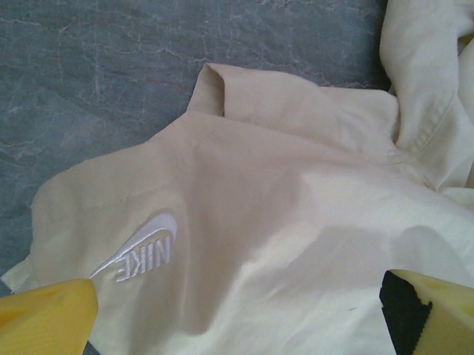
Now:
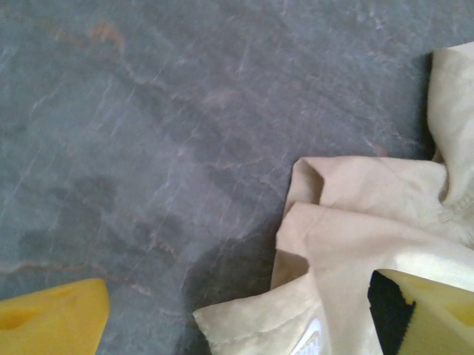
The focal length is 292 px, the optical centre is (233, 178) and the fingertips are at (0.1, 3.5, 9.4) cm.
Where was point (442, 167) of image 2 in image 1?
[393, 99]
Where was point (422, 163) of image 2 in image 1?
[368, 92]
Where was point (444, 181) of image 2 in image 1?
[395, 116]
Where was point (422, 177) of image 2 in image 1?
[368, 108]
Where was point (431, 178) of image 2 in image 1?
[379, 111]
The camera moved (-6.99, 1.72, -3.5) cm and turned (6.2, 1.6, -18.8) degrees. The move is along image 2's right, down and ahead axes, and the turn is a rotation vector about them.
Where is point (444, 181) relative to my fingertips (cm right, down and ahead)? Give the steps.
Match in image 1: (395, 116)
Lens distortion: small
Without the rotation = (395, 116) rotated by (-6.2, -1.6, 18.8) degrees = (389, 201)
Shift in x = 389 - 444 = -55 px
Pixels from centre = 389 - 233 = 156 px
Depth = (focal length × move right - pixels from centre × move ahead) / shift = (292 × (-6.99) - 156 × (-3.5)) / (-55) = (-2041.08 - (-546)) / (-55) = -1495.08 / (-55) = 27.2 cm
Right of the camera ≈ 19.9 cm
Down from the camera ≈ 0.3 cm
Offset = (right, down, depth) - fingertips = (19.9, 0.3, 27.2) - (0.1, 3.5, 9.4) = (19.8, -3.2, 17.8) cm
Between the fingers? no
